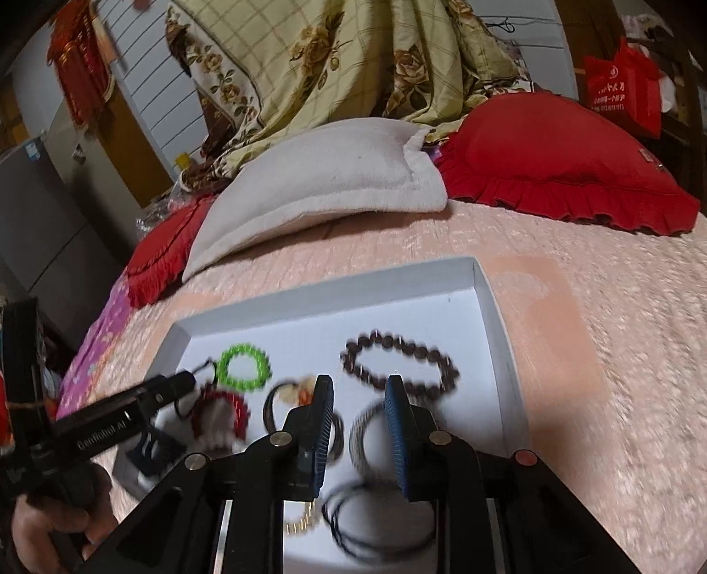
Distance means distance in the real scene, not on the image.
Distance, pixel (223, 249) to pixel (505, 304)? A rough figure will do. About 367 mm.
How far does pixel (505, 304) lie from the point of view of this shot? A rough figure will do. About 188 mm.
Give me the depth of pixel (223, 249). A rough figure will do. About 384 mm.
I'm checking: pixel (582, 343) further than 220 mm from the camera? No.
I need to know if pixel (354, 107) is closer than 1000 mm to the camera. Yes.
Checking: how far is pixel (312, 228) from pixel (354, 107)? A rough figure will do. About 487 mm.
how far between pixel (380, 448) and pixel (582, 343)
A rough figure will do. About 151 mm.
